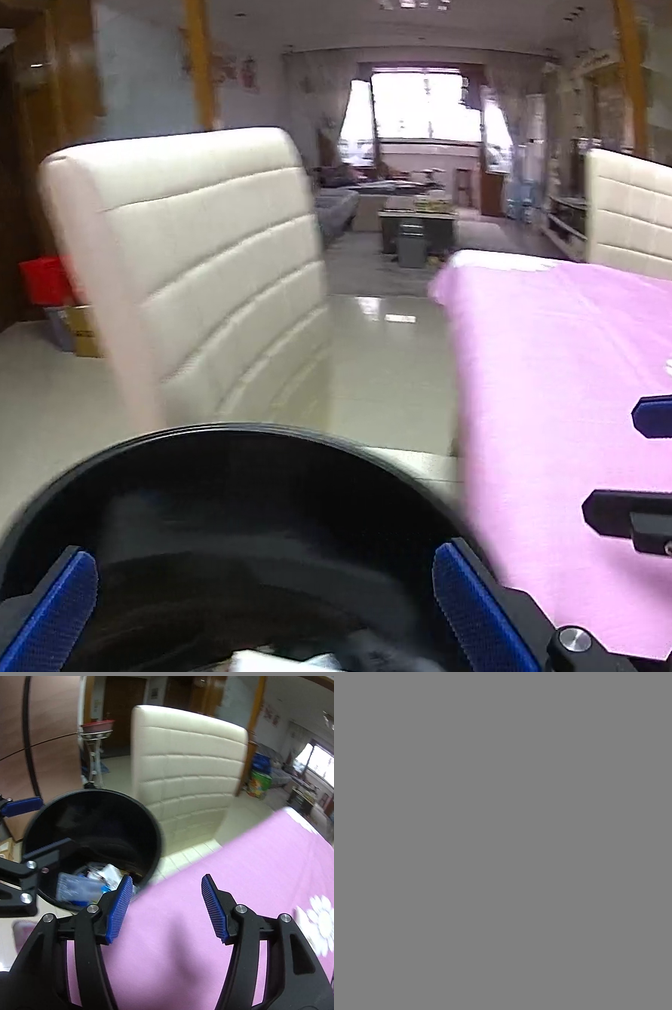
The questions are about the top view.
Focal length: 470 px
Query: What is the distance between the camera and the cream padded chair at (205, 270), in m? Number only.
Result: 0.391
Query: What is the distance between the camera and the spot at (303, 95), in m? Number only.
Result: 5.369
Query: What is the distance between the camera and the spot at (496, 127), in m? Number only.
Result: 5.126
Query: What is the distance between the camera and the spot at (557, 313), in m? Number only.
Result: 0.465
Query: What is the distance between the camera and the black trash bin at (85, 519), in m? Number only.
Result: 0.194
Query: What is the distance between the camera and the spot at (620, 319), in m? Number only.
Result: 0.457
